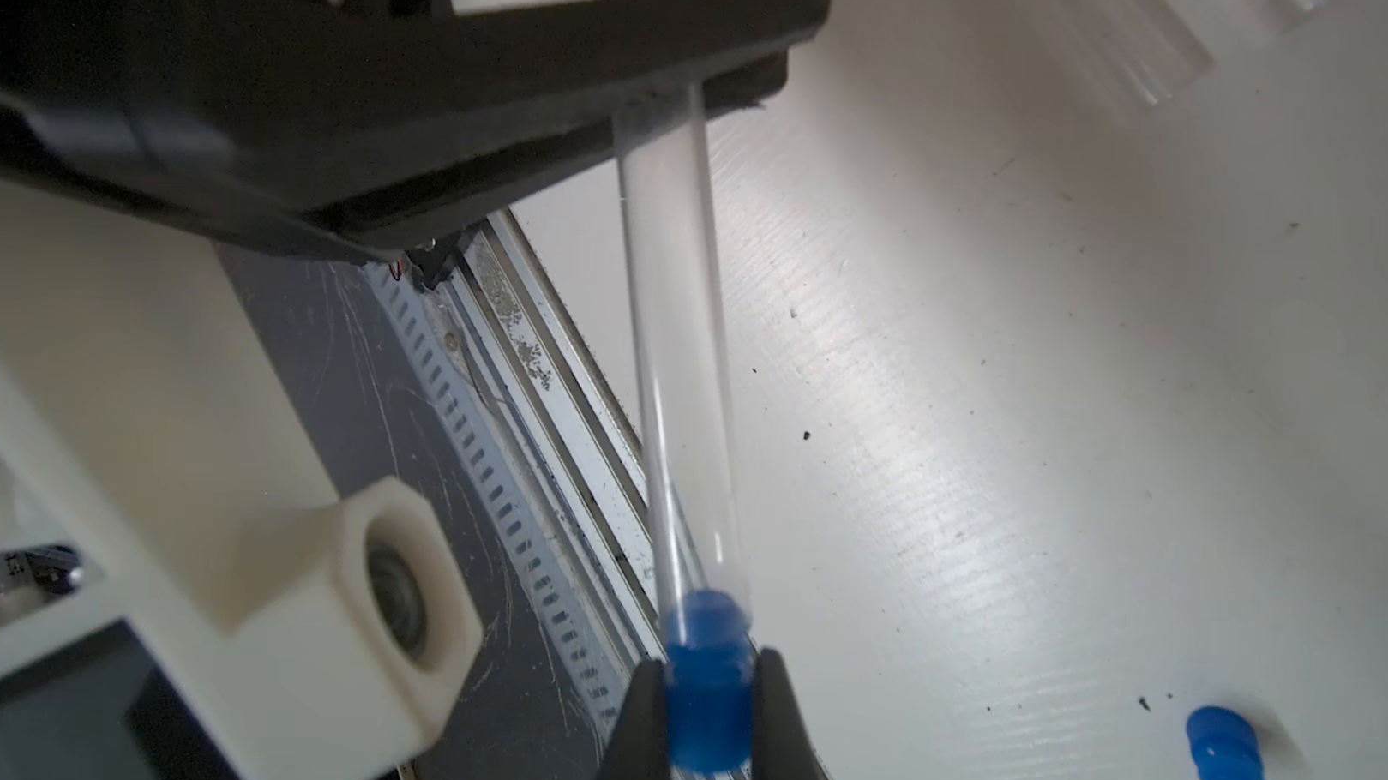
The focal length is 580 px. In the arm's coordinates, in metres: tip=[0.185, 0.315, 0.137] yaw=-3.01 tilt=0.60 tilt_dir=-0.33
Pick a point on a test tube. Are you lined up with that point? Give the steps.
Test tube: at (721, 686)
Spot straight below the gripper: (887, 449)
Offset right in the picture ≈ 0.007 m (measured in the arm's xy plane; from this camera angle, the point appears left of the landing spot)
Offset up in the picture ≈ 0.009 m (measured in the arm's xy plane; from this camera angle, the point appears below the landing spot)
Picture right, in the arm's axes = (cos(yaw), sin(yaw)) = (cos(-3.01), sin(-3.01)) = (-0.991, -0.131)
Picture up, in the arm's axes = (-sin(yaw), cos(yaw)) = (0.131, -0.991)
Move = offset right × picture right + offset up × picture up = 0.007 × (-0.991, -0.131) + 0.009 × (0.131, -0.991) = (-0.006, -0.010) m
New position = tip + move = (0.185, 0.315) + (-0.006, -0.010) = (0.179, 0.305) m
Distance to move = √((-0.006)² + (-0.010)²) = 0.012 m
Lined up (within 0.02 m)? 0.012 < 0.02, so yes
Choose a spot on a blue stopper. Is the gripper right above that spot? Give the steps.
Blue stopper: at (1219, 732)
Spot straight below the gripper: (887, 449)
Offset right in the picture ≈ 0.095 m
Offset up in the picture ≈ -0.056 m
Picture right, in the arm's axes = (cos(yaw), sin(yaw)) = (cos(-3.01), sin(-3.01)) = (-0.991, -0.131)
Picture up, in the arm's axes = (-sin(yaw), cos(yaw)) = (0.131, -0.991)
Move = offset right × picture right + offset up × picture up = 0.095 × (-0.991, -0.131) + (-0.056) × (0.131, -0.991) = (-0.101, 0.043) m
New position = tip + move = (0.185, 0.315) + (-0.101, 0.043) = (0.084, 0.358) m
Distance to move = √((-0.101)² + 0.043²) = 0.110 m
Lined up (within 0.02 m)? 0.110 ≥ 0.02, so no
